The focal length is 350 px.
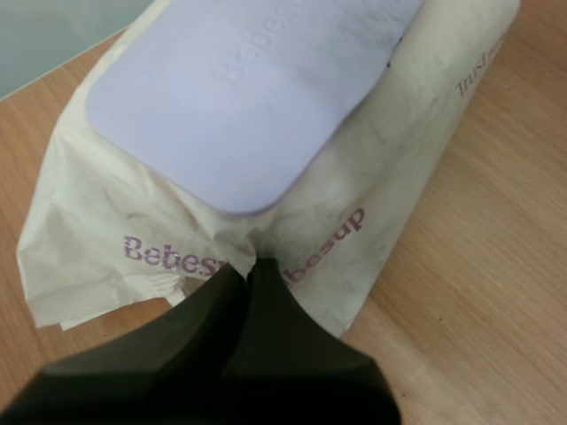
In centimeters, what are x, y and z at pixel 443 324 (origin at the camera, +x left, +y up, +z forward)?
(-6.4, -4.7, 14.2)

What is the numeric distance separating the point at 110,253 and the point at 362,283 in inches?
3.95

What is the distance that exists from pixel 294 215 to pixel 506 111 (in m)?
0.142

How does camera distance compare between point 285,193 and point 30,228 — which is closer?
point 285,193

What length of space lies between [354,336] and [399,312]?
2.2 centimetres

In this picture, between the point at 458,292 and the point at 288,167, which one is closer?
the point at 288,167

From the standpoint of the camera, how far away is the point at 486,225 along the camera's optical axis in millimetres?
158

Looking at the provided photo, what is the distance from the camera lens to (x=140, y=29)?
4.20 inches

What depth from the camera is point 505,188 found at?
16.4 cm

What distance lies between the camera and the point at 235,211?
92mm

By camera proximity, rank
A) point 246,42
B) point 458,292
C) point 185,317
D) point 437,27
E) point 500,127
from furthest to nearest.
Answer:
point 500,127
point 458,292
point 437,27
point 246,42
point 185,317

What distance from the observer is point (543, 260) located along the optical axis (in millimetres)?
152

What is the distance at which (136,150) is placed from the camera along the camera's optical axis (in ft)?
0.318

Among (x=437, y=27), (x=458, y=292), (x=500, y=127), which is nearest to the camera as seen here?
(x=437, y=27)

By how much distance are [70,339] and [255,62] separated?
13.0 cm

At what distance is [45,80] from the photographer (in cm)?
18.5

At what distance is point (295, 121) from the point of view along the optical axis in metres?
0.099

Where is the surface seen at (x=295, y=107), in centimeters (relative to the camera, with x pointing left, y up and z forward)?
(-0.2, 3.0, 10.0)

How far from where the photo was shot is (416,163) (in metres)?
0.134

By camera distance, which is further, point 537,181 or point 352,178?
point 537,181

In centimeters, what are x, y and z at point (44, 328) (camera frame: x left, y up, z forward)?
(10.0, -4.8, 14.0)

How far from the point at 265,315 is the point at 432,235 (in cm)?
10.4
